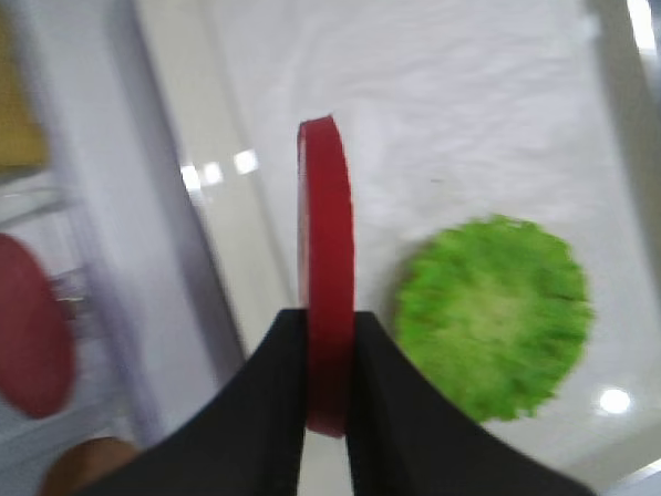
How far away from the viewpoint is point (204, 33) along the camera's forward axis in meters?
0.28

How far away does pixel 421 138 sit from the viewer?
0.30 metres

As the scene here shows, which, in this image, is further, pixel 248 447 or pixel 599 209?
pixel 599 209

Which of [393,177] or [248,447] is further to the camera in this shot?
[393,177]

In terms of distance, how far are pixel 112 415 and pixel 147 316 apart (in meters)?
0.06

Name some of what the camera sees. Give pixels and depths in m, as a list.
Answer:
- tomato slice (327, 307): 0.102 m

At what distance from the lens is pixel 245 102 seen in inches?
11.30

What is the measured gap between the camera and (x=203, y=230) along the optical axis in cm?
29.2

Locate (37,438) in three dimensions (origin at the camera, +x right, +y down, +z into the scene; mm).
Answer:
(-153, 99, 288)

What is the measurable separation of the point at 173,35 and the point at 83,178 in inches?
3.45

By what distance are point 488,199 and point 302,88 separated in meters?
0.12

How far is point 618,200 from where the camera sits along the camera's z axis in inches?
12.66

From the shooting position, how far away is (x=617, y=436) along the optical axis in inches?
13.30

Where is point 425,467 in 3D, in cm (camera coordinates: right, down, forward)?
(1.1, 2.5, 6.3)

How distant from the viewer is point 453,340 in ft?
0.97

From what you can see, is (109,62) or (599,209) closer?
(109,62)

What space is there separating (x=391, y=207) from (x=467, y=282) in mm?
58

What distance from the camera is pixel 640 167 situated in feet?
1.03
